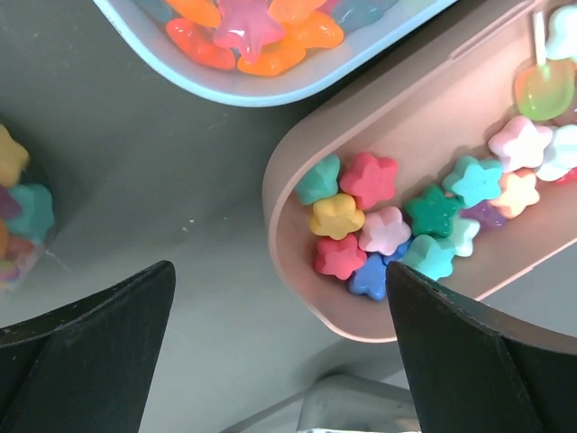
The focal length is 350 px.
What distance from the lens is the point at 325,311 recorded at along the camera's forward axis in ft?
0.48

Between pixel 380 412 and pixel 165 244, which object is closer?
pixel 165 244

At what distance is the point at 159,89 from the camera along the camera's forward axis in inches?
5.08

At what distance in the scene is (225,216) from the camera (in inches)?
6.31

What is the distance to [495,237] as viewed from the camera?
163 millimetres

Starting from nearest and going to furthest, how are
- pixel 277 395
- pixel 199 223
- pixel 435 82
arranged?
pixel 435 82 < pixel 199 223 < pixel 277 395

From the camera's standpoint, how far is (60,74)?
12.2cm

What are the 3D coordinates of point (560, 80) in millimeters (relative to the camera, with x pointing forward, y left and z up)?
(139, -108, 55)

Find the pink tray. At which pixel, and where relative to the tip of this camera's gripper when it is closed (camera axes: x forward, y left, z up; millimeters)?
(292, 134), offset (-16, -5, 52)

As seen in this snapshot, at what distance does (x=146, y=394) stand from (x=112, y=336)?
38 mm

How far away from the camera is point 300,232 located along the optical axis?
0.506 ft

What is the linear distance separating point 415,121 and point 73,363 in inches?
5.54

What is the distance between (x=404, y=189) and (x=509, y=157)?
1.77 inches

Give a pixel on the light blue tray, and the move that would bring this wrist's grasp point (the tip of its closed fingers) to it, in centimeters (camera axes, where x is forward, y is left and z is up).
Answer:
(270,86), offset (-4.5, 0.1, 6.0)

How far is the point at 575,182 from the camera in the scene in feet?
0.52

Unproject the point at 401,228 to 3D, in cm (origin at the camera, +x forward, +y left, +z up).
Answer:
(15.6, -5.0, -0.4)

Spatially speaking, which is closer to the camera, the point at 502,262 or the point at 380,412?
the point at 502,262

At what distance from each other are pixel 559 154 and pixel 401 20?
10.2cm

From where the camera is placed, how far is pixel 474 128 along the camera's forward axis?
151mm
